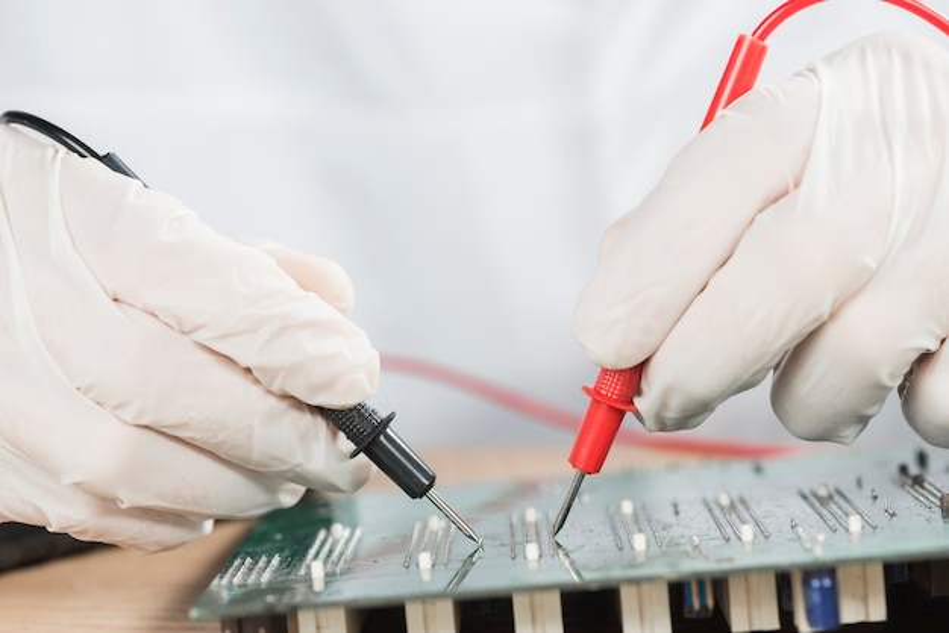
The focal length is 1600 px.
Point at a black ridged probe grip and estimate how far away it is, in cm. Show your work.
Position in the image: (382, 447)
Endpoints: (317, 408), (429, 489)
Apparent span = sqrt((429 - 317)**2 + (489 - 408)**2) = 138 px
Physical span ~ 2.8 cm
Distance = focal length * physical span / apparent span = 1600 * 2.8 / 138 = 32.5 cm
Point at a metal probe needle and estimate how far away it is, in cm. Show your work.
Position in the image: (567, 502)
Endpoints: (554, 535), (582, 471)
Apparent span = sqrt((582 - 554)**2 + (535 - 471)**2) = 70 px
Physical span ~ 1.4 cm
Distance = focal length * physical span / apparent span = 1600 * 1.4 / 70 = 32.0 cm
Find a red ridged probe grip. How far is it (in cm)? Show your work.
Position in the image: (604, 417)
Endpoints: (581, 471), (625, 370)
Apparent span = sqrt((625 - 581)**2 + (471 - 370)**2) = 110 px
Physical span ~ 2.2 cm
Distance = focal length * physical span / apparent span = 1600 * 2.2 / 110 = 32.0 cm
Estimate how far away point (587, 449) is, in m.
0.323
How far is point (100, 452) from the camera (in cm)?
32.2
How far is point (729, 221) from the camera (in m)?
0.313
